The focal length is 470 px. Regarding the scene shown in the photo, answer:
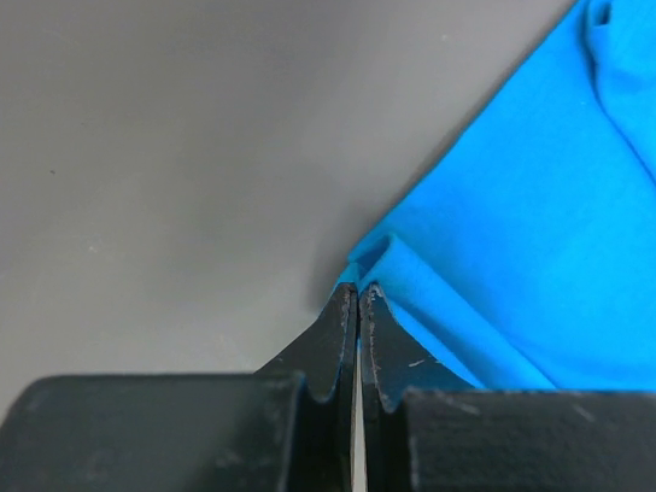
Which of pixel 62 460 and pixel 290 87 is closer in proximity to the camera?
pixel 62 460

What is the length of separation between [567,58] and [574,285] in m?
0.11

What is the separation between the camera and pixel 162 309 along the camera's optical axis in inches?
7.14

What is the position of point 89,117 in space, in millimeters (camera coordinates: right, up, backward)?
(-81, 44, -163)

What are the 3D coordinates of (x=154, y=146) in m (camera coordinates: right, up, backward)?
(-0.062, 0.036, -0.171)

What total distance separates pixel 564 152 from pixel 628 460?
0.709ft

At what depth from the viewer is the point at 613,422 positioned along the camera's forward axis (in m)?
0.03

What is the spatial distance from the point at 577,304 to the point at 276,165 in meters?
0.17

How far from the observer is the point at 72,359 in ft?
0.58

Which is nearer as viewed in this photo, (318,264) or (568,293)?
(318,264)

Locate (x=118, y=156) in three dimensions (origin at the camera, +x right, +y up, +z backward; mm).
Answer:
(-73, 32, -168)

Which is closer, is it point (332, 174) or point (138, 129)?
point (138, 129)

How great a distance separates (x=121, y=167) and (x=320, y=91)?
7.8 centimetres

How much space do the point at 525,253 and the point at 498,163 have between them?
0.152ft

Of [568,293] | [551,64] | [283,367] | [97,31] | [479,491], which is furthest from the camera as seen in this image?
[568,293]

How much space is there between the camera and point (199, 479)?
1.22 inches

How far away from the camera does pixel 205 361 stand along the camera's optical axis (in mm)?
190

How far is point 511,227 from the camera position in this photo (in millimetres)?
215

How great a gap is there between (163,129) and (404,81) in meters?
0.10

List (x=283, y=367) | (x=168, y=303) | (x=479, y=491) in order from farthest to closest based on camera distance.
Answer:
(x=168, y=303)
(x=283, y=367)
(x=479, y=491)

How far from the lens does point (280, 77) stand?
17.8cm

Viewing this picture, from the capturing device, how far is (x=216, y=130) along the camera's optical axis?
175 mm

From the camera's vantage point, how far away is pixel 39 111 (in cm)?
15.9
